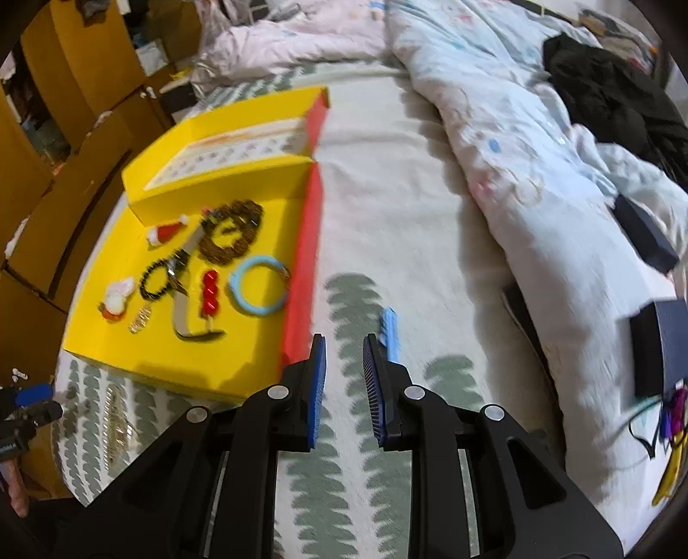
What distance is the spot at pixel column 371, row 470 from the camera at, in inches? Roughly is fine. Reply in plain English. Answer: The depth of the spot at pixel column 371, row 470 is 7 in.
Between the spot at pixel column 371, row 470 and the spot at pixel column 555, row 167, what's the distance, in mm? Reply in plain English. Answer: The Euclidean distance from the spot at pixel column 371, row 470 to the spot at pixel column 555, row 167 measures 376 mm.
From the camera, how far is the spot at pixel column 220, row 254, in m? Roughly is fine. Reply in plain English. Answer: Measured from the camera, the spot at pixel column 220, row 254 is 0.27 m away.
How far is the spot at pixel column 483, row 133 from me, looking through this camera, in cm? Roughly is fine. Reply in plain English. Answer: The spot at pixel column 483, row 133 appears at a camera distance of 28 cm.
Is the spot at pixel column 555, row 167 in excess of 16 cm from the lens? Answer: Yep.
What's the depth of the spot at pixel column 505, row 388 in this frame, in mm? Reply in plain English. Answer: The range from the camera to the spot at pixel column 505, row 388 is 190 mm.
